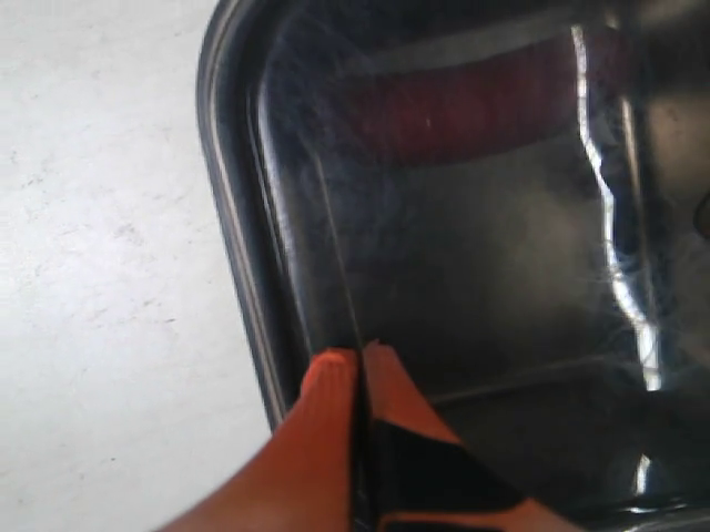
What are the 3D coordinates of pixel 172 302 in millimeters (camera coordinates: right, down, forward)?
(-61, 21, 185)

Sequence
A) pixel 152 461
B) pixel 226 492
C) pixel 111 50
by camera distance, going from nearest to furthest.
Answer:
pixel 226 492
pixel 111 50
pixel 152 461

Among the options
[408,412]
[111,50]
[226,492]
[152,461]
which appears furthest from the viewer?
[152,461]

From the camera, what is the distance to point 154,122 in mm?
174

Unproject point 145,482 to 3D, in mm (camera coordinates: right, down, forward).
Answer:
(-74, 86, 197)

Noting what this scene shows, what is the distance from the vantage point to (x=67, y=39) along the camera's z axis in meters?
0.170

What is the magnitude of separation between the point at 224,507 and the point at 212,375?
5.24 inches

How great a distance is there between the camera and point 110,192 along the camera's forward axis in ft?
0.586

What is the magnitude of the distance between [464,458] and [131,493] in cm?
16.7

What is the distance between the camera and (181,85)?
0.172 metres

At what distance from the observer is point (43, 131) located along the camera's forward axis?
0.575 ft

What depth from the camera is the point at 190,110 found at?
17.4 cm

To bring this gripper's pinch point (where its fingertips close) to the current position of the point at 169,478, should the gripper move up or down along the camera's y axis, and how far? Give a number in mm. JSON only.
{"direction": "down", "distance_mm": 53}

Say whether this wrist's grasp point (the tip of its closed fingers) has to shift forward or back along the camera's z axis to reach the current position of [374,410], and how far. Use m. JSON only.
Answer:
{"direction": "back", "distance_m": 0.031}

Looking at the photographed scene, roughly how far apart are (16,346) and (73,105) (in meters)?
0.085

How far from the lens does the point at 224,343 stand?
18.8 cm

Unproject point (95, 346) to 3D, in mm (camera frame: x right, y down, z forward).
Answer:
(-88, 36, 188)

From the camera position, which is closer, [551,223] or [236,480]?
[236,480]

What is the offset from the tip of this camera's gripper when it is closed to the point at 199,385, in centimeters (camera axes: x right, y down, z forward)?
(-5.5, 1.8, 7.1)

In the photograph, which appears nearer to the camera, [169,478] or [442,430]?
[442,430]

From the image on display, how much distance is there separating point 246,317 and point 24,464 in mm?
103

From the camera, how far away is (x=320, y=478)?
0.069m

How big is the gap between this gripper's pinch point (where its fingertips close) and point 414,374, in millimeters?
67

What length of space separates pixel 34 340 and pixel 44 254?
0.031 meters

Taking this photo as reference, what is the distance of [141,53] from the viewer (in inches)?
6.72

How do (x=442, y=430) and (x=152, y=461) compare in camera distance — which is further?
(x=152, y=461)

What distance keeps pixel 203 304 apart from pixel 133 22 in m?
0.091
